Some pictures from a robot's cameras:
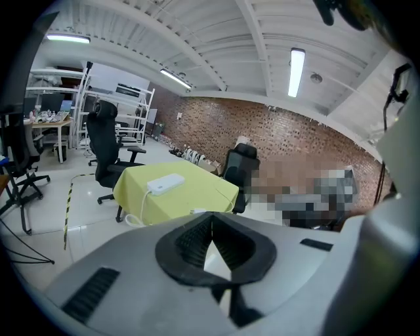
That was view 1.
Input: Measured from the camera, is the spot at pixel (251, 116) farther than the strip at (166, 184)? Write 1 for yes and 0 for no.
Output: 1
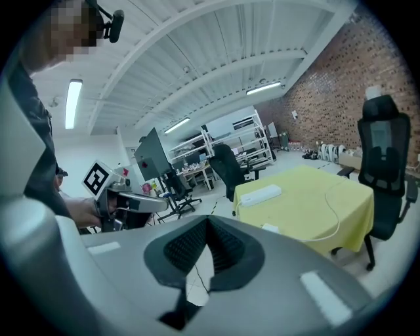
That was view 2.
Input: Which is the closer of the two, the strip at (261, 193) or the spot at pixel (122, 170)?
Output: The strip at (261, 193).
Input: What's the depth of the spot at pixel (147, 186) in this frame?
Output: 2.38 meters.
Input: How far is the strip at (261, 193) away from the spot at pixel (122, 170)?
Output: 2.73 meters.
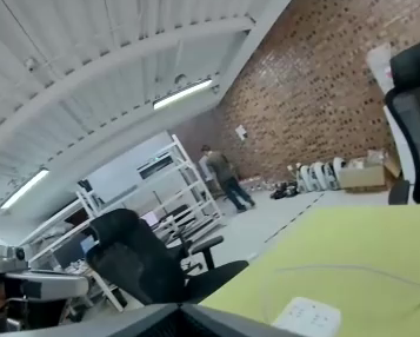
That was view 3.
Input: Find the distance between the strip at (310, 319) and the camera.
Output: 0.20 meters.
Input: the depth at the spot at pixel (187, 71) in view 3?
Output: 3.31 meters.
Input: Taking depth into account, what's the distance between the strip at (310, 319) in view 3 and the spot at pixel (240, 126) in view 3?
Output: 4.19 meters.
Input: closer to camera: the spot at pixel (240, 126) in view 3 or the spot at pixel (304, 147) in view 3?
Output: The spot at pixel (304, 147) in view 3.
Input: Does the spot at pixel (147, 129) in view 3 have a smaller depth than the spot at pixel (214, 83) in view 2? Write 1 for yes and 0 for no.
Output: 0
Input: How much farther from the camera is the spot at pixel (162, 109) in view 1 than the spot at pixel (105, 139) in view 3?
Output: 1.48 meters.
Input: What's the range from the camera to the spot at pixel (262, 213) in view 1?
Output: 1.77 meters.
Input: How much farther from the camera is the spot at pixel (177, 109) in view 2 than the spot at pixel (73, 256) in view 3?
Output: 0.98 meters.
